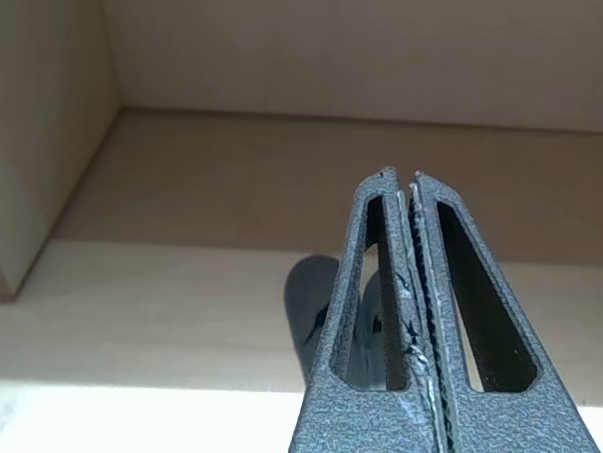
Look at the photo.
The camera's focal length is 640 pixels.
1. For this image, determine the depth of the spot at pixel x=147, y=367.
89.0 cm
2. Find the distance between the spot at pixel x=539, y=68 and the camera.
118.2 cm
3. How far does the camera sit from the spot at pixel x=582, y=104?
122.2 cm
4. If you measured straight from the spot at pixel x=582, y=104 to the spot at pixel x=144, y=76 with a ruler, what would you get?
86.8 cm
5. What is the distance between the camera and the spot at pixel x=195, y=265?
102.4 cm
6. Give me the depth of the spot at pixel x=551, y=178.
115.6 cm
